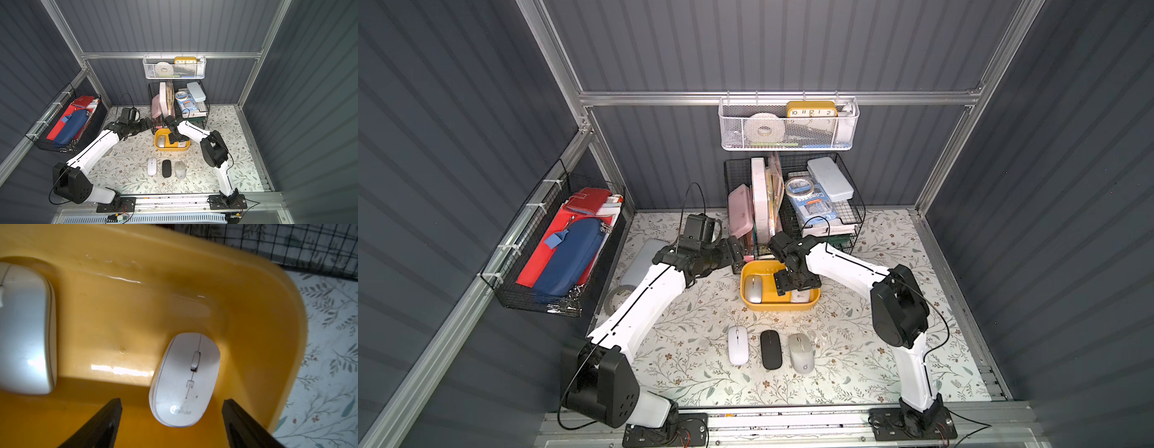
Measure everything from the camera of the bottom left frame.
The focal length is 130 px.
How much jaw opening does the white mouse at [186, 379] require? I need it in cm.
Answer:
I'd put it at 5.8 cm.
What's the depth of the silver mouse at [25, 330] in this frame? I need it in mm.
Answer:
Roughly 95 mm.
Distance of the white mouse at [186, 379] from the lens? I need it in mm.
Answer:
Somewhere near 123 mm.
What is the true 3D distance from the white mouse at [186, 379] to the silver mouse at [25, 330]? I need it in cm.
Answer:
Roughly 13.4 cm.
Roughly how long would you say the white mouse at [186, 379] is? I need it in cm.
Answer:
Somewhere around 9.3 cm.
